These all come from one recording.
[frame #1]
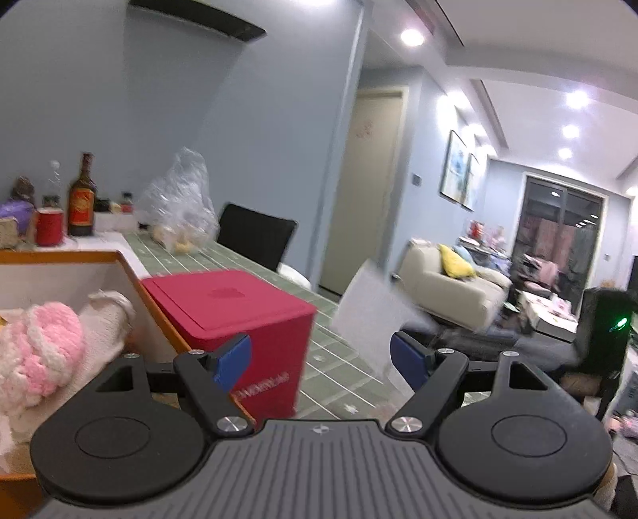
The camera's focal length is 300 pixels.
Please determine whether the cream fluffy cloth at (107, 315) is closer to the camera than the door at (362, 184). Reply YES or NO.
YES

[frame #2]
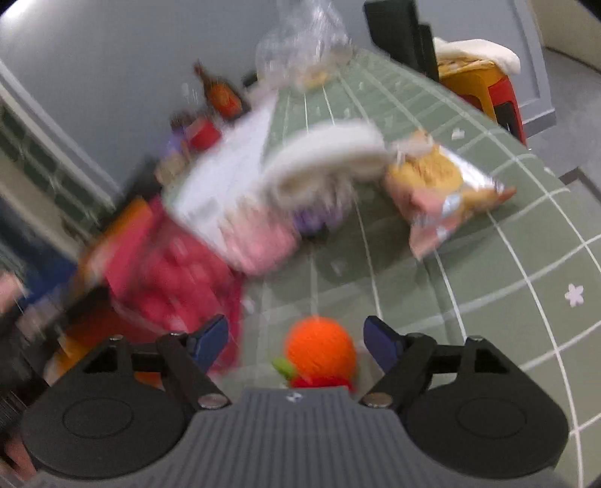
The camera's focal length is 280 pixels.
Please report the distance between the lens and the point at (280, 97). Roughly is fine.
0.74m

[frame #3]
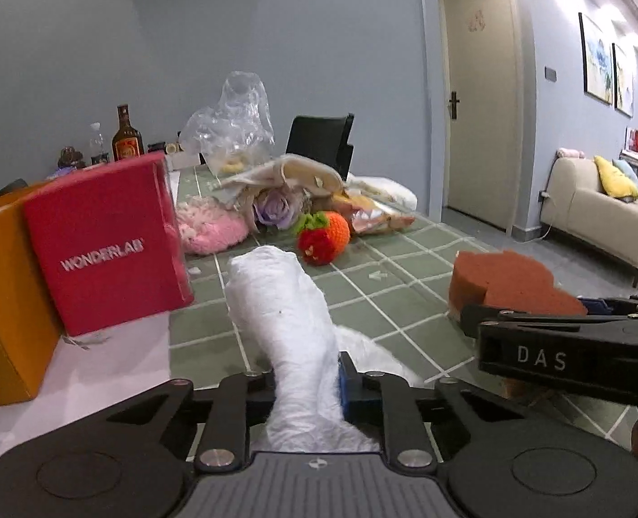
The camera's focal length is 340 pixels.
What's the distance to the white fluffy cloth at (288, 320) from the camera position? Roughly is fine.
0.12m

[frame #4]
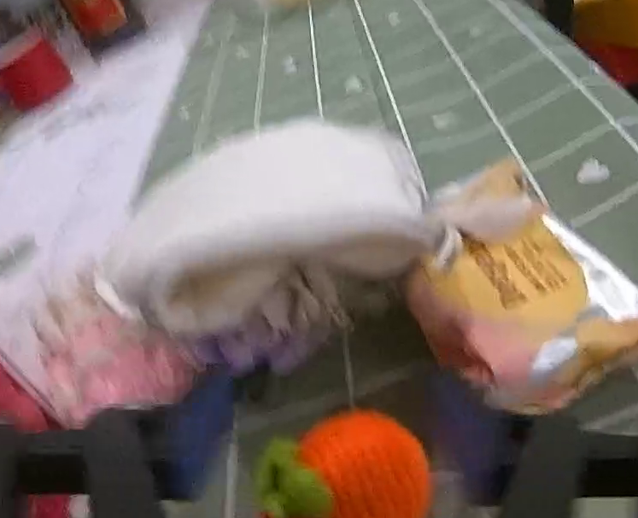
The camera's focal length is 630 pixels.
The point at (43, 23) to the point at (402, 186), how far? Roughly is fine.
0.88m

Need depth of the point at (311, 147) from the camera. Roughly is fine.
0.24m

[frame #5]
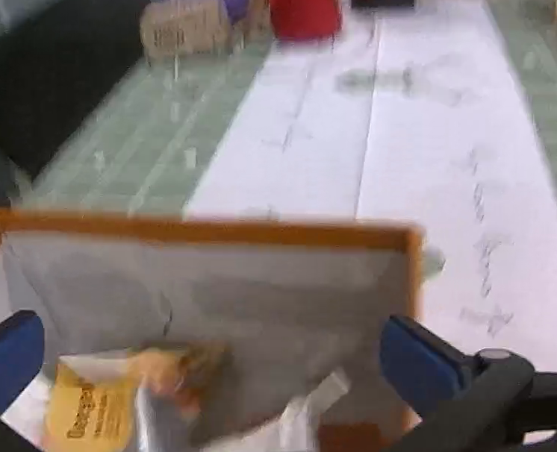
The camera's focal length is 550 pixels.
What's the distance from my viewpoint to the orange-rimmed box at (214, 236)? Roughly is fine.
0.24m

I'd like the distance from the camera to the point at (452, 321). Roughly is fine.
0.32m

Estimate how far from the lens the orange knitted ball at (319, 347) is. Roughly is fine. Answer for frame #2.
0.14m

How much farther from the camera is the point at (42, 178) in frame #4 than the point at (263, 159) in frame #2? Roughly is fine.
0.09m

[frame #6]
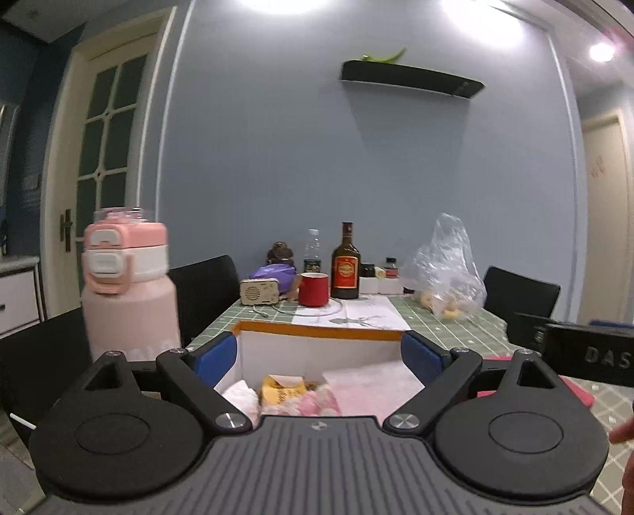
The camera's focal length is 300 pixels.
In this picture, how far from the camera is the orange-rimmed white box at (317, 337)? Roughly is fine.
0.36m

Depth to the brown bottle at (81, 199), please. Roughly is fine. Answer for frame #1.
0.63m

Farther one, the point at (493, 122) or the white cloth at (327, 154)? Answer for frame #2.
the point at (493, 122)

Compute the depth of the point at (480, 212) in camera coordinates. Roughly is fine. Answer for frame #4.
0.22m

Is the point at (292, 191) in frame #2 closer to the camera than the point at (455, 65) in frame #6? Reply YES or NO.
YES

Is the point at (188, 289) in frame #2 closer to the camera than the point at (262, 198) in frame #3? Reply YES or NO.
YES

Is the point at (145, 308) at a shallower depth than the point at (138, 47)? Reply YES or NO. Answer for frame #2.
YES

